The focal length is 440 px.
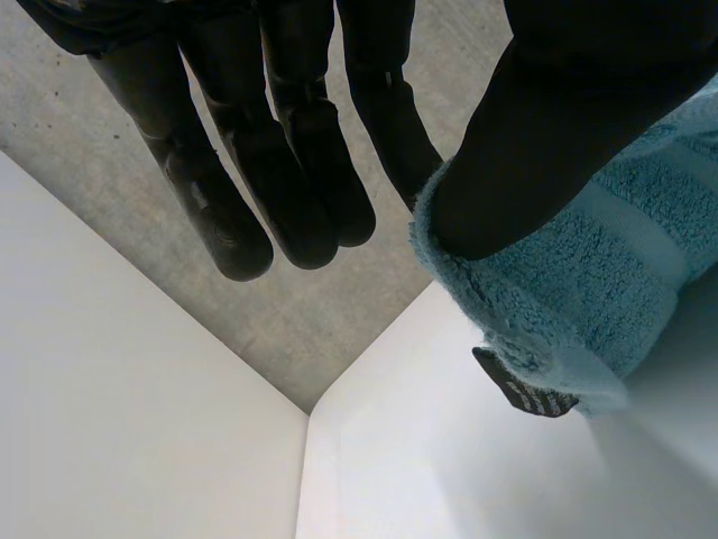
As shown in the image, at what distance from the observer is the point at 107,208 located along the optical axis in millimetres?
624

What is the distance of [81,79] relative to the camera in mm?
592

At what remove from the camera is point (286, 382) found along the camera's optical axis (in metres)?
0.681

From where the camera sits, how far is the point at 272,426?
0.572 meters

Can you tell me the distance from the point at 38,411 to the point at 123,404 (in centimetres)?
7.8

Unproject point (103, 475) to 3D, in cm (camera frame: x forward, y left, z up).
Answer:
(34.1, 20.0, -15.8)

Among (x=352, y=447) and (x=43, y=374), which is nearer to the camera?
(x=43, y=374)

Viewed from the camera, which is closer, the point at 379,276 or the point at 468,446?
the point at 468,446

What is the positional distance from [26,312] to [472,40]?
2.065 ft

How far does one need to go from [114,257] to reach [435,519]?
535 mm

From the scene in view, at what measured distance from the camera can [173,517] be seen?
1.169 ft

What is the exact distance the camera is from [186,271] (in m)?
0.645

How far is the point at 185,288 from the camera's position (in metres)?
0.649

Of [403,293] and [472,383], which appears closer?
[472,383]

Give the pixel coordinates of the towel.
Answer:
(628, 264)

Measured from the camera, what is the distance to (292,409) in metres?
0.648

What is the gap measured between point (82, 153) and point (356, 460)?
21.64 inches

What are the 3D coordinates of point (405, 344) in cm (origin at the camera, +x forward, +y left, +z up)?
(56.0, -5.8, -9.0)
